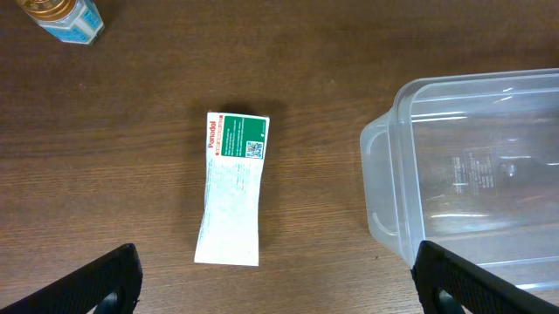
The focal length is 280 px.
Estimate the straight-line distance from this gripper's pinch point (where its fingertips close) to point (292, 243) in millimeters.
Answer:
167

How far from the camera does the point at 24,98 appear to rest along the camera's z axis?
249 mm

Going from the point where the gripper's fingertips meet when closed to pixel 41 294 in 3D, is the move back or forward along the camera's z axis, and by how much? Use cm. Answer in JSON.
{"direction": "back", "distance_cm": 3.3}

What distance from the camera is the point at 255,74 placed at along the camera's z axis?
0.873 feet

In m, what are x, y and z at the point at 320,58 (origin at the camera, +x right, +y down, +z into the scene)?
(0.038, -0.095, 0.272)

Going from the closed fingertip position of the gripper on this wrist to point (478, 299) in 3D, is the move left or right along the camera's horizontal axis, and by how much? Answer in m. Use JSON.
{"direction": "right", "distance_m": 0.048}

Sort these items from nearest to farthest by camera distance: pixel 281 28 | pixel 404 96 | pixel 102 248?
pixel 404 96 < pixel 102 248 < pixel 281 28

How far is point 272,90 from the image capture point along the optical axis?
0.27 metres

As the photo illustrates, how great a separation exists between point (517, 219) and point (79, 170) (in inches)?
16.23

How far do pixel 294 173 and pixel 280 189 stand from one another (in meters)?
0.02

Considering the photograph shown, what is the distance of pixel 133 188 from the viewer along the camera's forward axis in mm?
249

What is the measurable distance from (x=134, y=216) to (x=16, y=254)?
10.0 centimetres

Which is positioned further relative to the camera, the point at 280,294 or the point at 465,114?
the point at 465,114

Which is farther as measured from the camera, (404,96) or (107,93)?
(107,93)

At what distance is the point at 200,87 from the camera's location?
26.1 centimetres

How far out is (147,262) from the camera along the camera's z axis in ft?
0.80

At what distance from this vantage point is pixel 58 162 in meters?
0.25

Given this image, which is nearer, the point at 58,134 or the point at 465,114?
the point at 58,134

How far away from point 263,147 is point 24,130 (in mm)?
212

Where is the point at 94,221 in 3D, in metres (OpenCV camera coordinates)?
(-0.162, 0.056, 0.244)

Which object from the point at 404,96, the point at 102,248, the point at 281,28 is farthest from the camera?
the point at 281,28

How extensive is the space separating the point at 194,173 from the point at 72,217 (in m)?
0.11

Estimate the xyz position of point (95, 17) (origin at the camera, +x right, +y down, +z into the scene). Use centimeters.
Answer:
(-15.8, -12.0, 23.9)

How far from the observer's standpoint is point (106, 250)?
243 millimetres

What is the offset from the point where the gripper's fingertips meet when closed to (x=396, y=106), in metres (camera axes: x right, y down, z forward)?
(0.073, -0.066, 0.081)

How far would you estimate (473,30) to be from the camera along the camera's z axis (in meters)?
0.29

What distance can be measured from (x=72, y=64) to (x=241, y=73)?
0.15 meters
